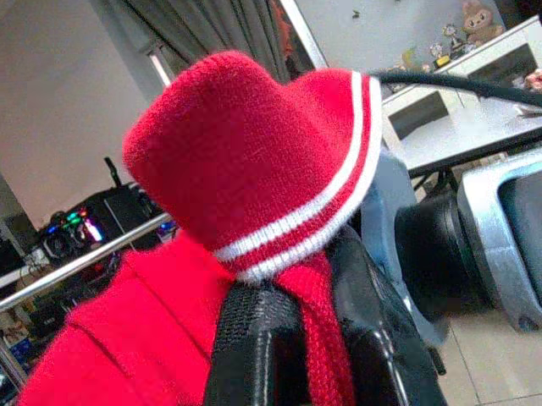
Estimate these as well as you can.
Prompt: How far apart are the spot at column 510, row 391 and the spot at column 515, row 234 in real space, point to point? Answer in a sentence.
Response: Between the spot at column 510, row 391 and the spot at column 515, row 234, the distance is 111.5 cm.

Prompt: Quick one: depth of the spot at column 478, row 149? Answer in a sentence.
Response: The camera is separated from the spot at column 478, row 149 by 74.6 cm.

Prompt: What is the depth value of the spot at column 197, row 67? Answer in a sentence.
Response: Measured from the camera, the spot at column 197, row 67 is 6.4 cm away.

Prompt: how far is it the spot at column 296, row 190 to the spot at column 497, row 238
Answer in a sentence.
Response: The estimated distance from the spot at column 497, row 238 to the spot at column 296, row 190 is 7.2 cm.

Prompt: Distance from camera: which is greater, the spot at column 510, row 391 or the spot at column 220, row 208? Answer in a sentence.
Response: Of the spot at column 510, row 391 and the spot at column 220, row 208, the one farther from the camera is the spot at column 510, row 391.

Prompt: What's the 3D distance the spot at column 478, row 149 to the spot at column 197, row 67? Answer in a sentence.
Response: distance from the spot at column 478, row 149 to the spot at column 197, row 67 is roughly 83.0 cm

Prompt: Give the depth of the spot at column 515, row 234 relative to the camera. Answer in a sentence.
Response: The spot at column 515, row 234 is at a depth of 10.0 cm.

